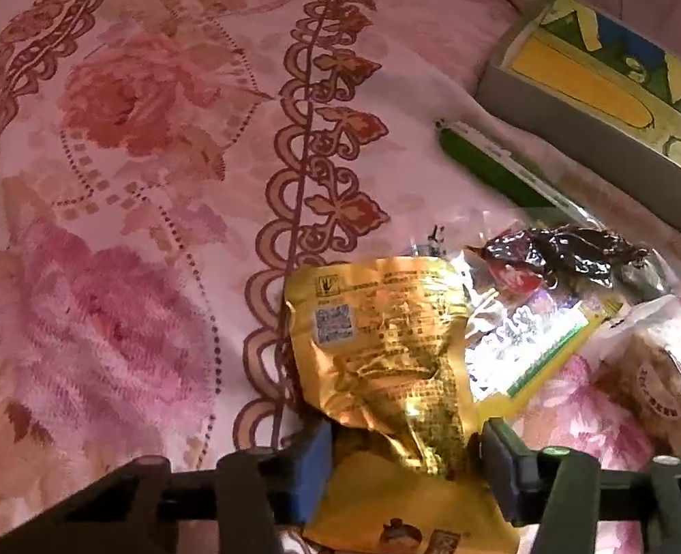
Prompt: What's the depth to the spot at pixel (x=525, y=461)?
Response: From the viewpoint of this photo, the spot at pixel (x=525, y=461) is 105 millimeters away.

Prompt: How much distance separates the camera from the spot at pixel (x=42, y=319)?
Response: The depth of the spot at pixel (x=42, y=319) is 142 millimeters.

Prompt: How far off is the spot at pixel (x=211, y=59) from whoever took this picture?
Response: The spot at pixel (x=211, y=59) appears at a camera distance of 245 millimeters.

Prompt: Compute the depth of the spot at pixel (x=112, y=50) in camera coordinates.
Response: The estimated depth of the spot at pixel (x=112, y=50) from the camera is 235 millimeters.

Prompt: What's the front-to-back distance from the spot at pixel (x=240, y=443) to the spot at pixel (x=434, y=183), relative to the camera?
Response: The additional distance from the camera to the spot at pixel (x=434, y=183), beyond the spot at pixel (x=240, y=443), is 80 millimeters.

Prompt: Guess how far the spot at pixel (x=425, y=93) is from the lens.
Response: The spot at pixel (x=425, y=93) appears at a camera distance of 247 millimeters.

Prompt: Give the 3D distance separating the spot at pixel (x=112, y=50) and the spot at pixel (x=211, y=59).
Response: Straight-line distance, the spot at pixel (x=112, y=50) to the spot at pixel (x=211, y=59): 57 millimeters.

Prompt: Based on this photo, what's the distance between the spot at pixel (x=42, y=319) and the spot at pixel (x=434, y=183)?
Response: The spot at pixel (x=42, y=319) and the spot at pixel (x=434, y=183) are 172 millimeters apart.

